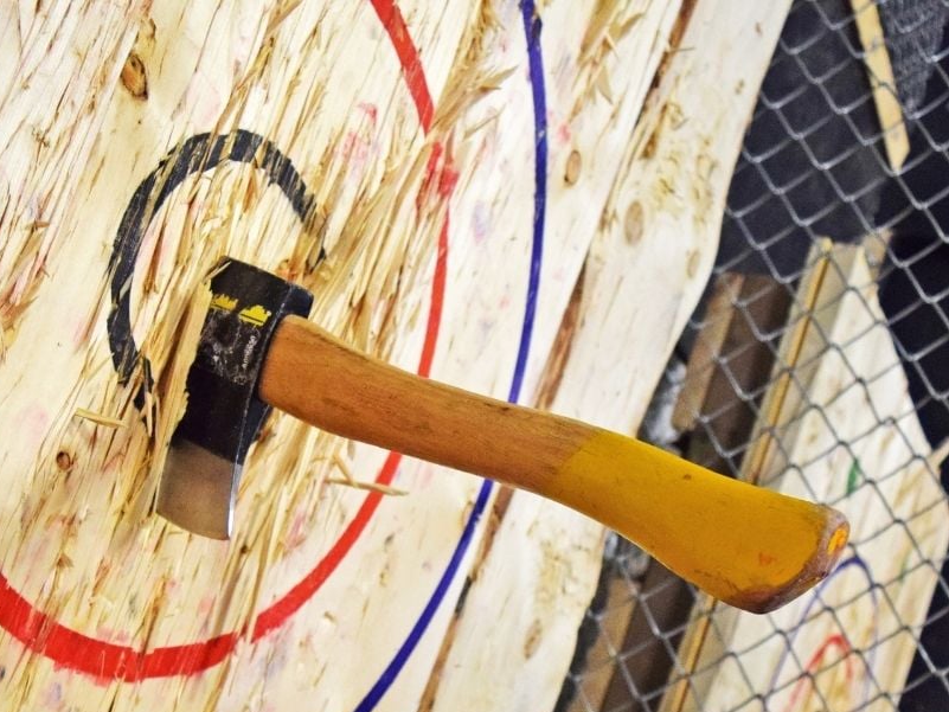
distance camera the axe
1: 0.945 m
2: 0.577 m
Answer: 1: 0.945 m
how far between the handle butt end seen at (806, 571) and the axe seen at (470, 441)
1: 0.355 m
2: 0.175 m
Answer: 2: 0.175 m
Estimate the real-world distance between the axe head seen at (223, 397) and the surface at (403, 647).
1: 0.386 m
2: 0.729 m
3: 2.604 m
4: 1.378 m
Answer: 1: 0.386 m
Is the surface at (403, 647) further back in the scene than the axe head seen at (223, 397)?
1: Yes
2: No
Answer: 1: Yes
